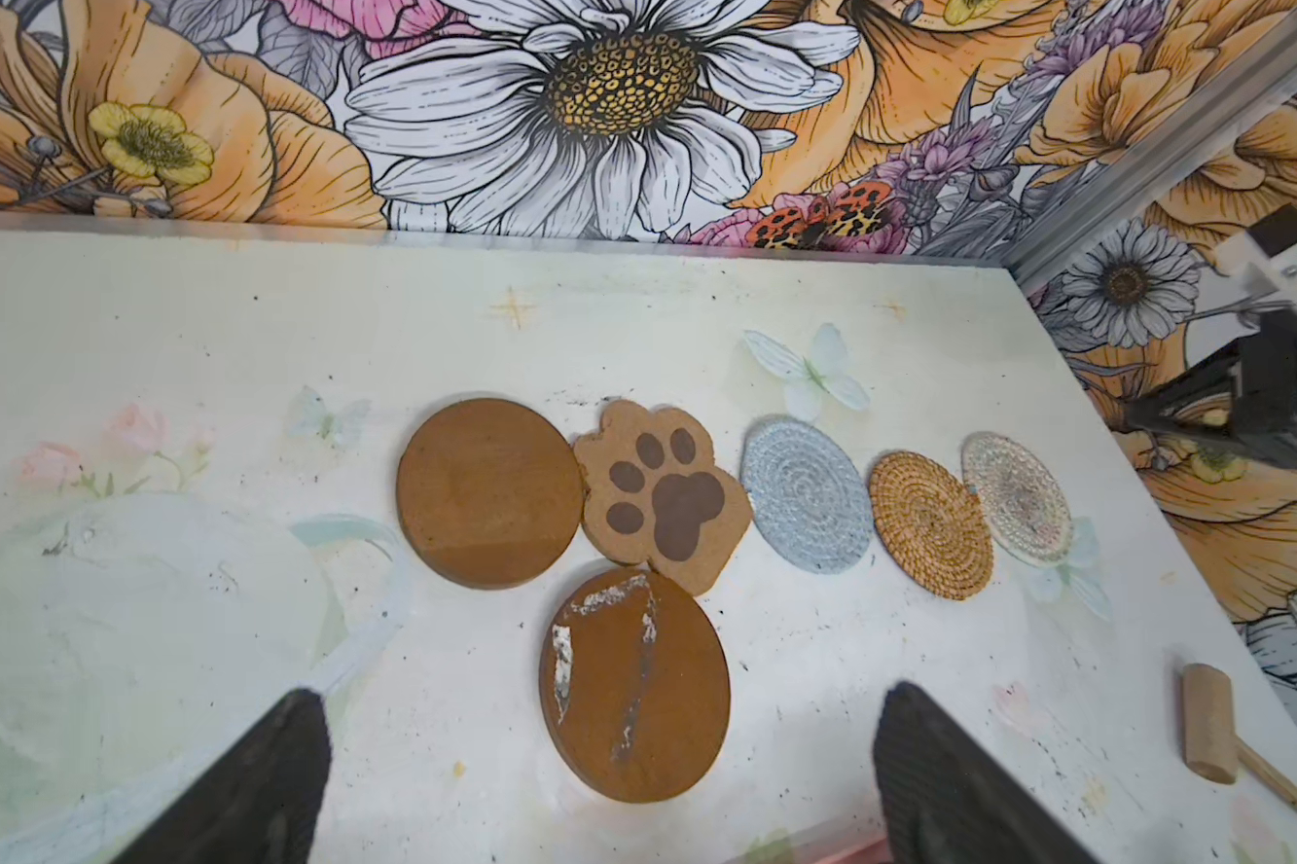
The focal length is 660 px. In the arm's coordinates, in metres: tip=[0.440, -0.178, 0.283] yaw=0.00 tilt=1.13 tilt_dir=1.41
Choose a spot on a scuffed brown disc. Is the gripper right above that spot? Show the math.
Scuffed brown disc: pixel (632, 662)
Going straight down, the gripper lands at: (404, 836)
Error right in the picture: about 0.108 m
Error up in the picture: about 0.074 m
Picture right, in the arm's axes = (cos(yaw), sin(yaw)) = (cos(0.00), sin(0.00)) = (1.000, 0.000)
Picture up, in the arm's axes = (-sin(yaw), cos(yaw)) = (0.000, 1.000)
Move = error right * picture right + error up * picture up = 0.108 * (1.000, 0.000) + 0.074 * (0.000, 1.000) = (0.108, 0.074) m
Target = tip + move = (0.440, -0.178) + (0.108, 0.074) = (0.548, -0.104) m
Length of the move = sqrt(0.108^2 + 0.074^2) = 0.131 m
Lined up (within 0.02 m)? 0.131 >= 0.02, so no
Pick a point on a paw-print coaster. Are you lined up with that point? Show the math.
Paw-print coaster: pixel (665, 508)
Going straight down, the gripper lands at: (404, 836)
Error right in the picture: about 0.136 m
Error up in the picture: about 0.165 m
Picture right, in the arm's axes = (cos(yaw), sin(yaw)) = (cos(0.00), sin(0.00)) = (1.000, 0.000)
Picture up, in the arm's axes = (-sin(yaw), cos(yaw)) = (0.000, 1.000)
Move = error right * picture right + error up * picture up = 0.136 * (1.000, 0.000) + 0.165 * (0.000, 1.000) = (0.136, 0.165) m
Target = tip + move = (0.440, -0.178) + (0.136, 0.165) = (0.576, -0.013) m
Length of the move = sqrt(0.136^2 + 0.165^2) = 0.214 m
Lined up (within 0.02 m)? 0.214 >= 0.02, so no
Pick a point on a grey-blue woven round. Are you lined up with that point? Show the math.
Grey-blue woven round: pixel (801, 480)
Going straight down, the gripper lands at: (404, 836)
Error right in the picture: about 0.245 m
Error up in the picture: about 0.200 m
Picture right, in the arm's axes = (cos(yaw), sin(yaw)) = (cos(0.00), sin(0.00)) = (1.000, 0.000)
Picture up, in the arm's axes = (-sin(yaw), cos(yaw)) = (0.000, 1.000)
Move = error right * picture right + error up * picture up = 0.245 * (1.000, 0.000) + 0.200 * (0.000, 1.000) = (0.245, 0.200) m
Target = tip + move = (0.440, -0.178) + (0.245, 0.200) = (0.685, 0.022) m
Length of the move = sqrt(0.245^2 + 0.200^2) = 0.316 m
Lined up (within 0.02 m)? 0.316 >= 0.02, so no
